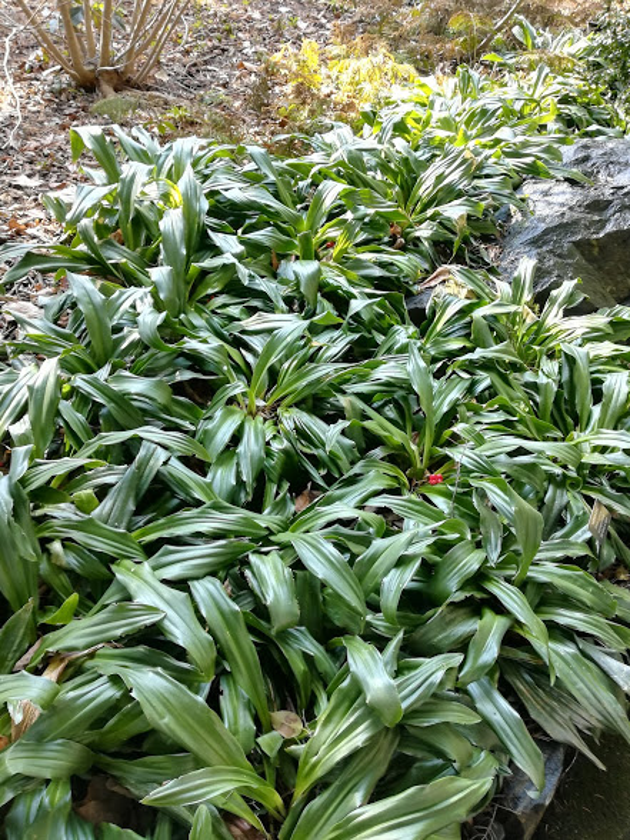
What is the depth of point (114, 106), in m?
3.754
